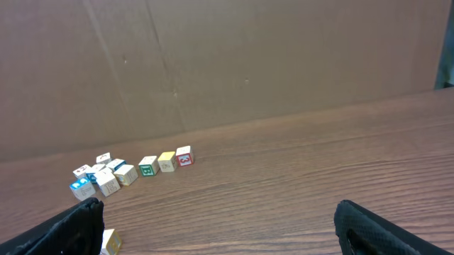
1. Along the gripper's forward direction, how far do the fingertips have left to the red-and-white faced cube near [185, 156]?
13.3 inches.
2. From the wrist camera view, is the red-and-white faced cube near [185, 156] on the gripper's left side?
Yes.
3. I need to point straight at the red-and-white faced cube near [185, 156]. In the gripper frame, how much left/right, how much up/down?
3.3 inches left / 7.3 inches down.
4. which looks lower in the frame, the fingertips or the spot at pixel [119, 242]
The spot at pixel [119, 242].
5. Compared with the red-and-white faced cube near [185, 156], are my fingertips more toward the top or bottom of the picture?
Bottom.
